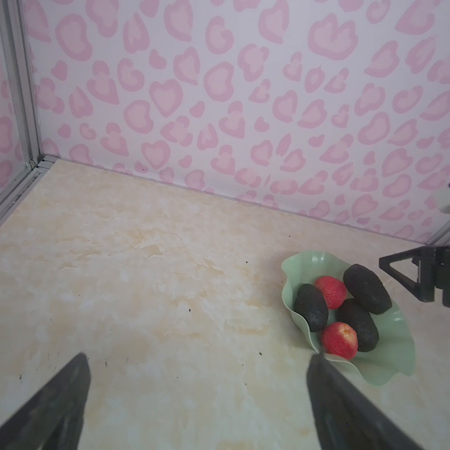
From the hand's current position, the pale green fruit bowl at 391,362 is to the right.
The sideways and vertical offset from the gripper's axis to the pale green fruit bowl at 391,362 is 304 mm right and 264 mm down.
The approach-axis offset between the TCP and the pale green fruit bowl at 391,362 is 193 mm.
